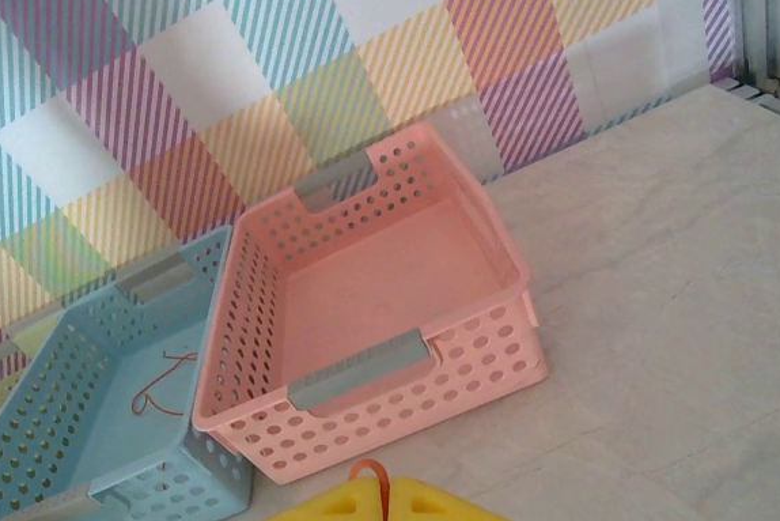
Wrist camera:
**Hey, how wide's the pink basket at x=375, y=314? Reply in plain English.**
Close to 210 millimetres.

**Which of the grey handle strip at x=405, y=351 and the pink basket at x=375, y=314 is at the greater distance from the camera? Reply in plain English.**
The pink basket is more distant.

